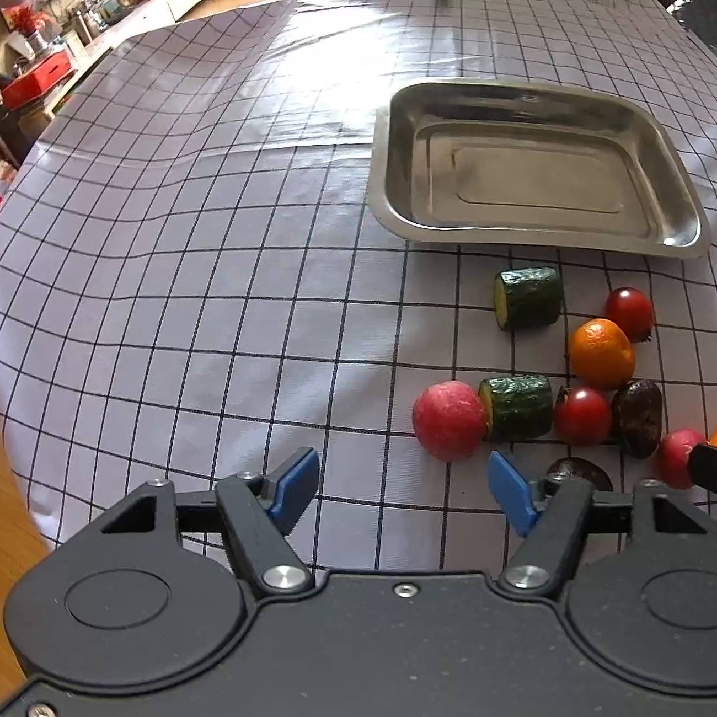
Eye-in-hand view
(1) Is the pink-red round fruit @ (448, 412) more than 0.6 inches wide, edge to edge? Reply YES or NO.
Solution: YES.
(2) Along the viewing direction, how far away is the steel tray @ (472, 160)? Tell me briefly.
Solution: The steel tray @ (472, 160) sits 11.9 inches from the camera.
